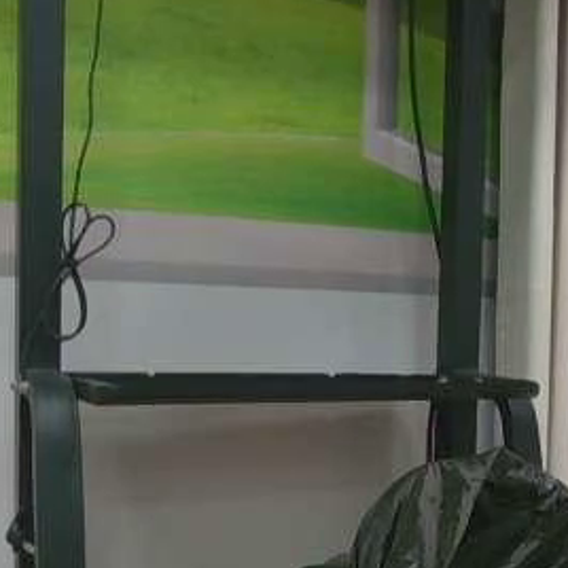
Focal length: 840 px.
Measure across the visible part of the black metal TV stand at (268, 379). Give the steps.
Physical size ≈ 54.2 cm
Opposite edges: (20, 376), (533, 383)
Size in pixels = √((533 - 20)² + (383 - 376)²) = 513 px
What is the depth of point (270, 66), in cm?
106.7
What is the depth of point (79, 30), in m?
0.968
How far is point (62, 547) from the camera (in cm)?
72.5
